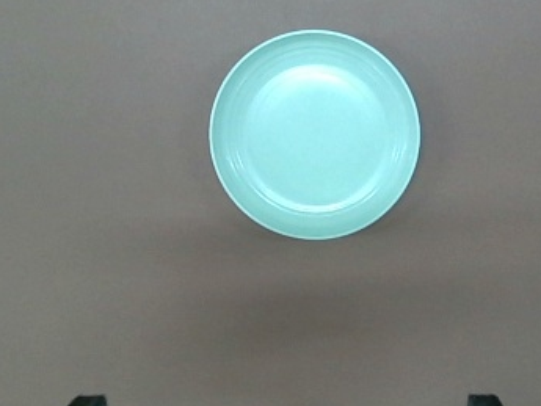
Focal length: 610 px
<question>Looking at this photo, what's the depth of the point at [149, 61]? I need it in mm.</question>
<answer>592 millimetres, roughly.</answer>
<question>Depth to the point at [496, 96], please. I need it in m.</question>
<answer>Estimated at 0.567 metres.</answer>
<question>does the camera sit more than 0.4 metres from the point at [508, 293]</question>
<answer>yep</answer>
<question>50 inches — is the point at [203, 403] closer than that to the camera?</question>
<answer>yep</answer>
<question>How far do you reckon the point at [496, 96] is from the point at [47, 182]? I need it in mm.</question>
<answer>roughly 450 millimetres</answer>
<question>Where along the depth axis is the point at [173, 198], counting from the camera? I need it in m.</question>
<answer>I'd say 0.616 metres.</answer>
